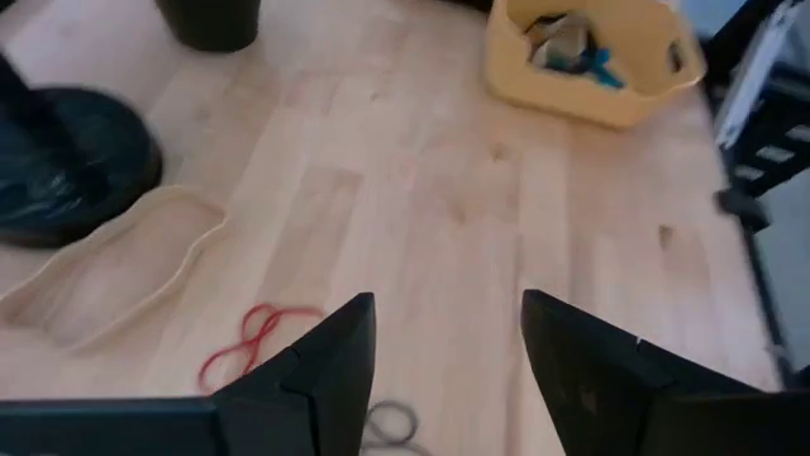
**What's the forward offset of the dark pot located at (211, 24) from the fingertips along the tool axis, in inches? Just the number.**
11.7

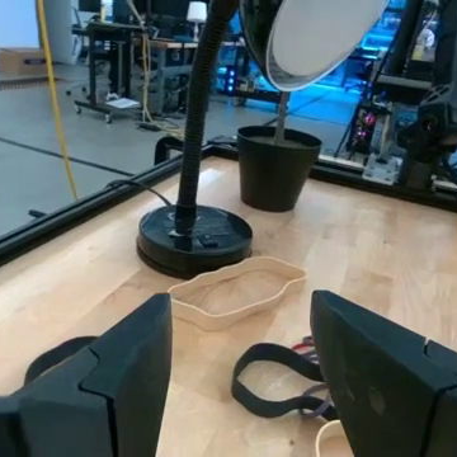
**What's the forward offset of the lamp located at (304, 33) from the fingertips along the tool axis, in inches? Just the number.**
8.3

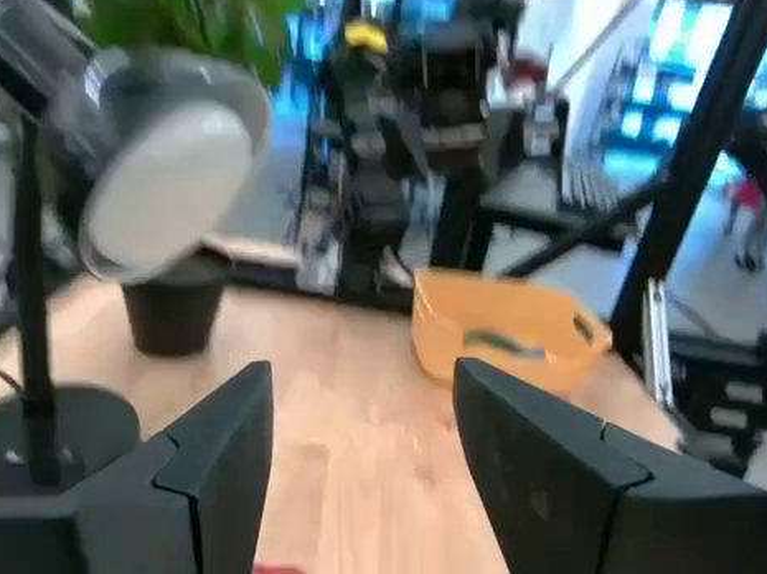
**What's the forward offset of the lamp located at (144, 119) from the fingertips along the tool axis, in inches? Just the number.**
5.8

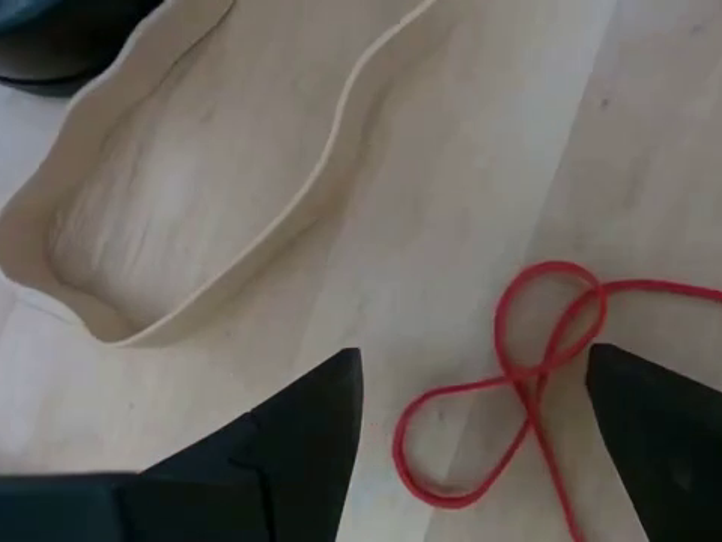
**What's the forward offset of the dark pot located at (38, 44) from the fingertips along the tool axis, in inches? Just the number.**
1.5

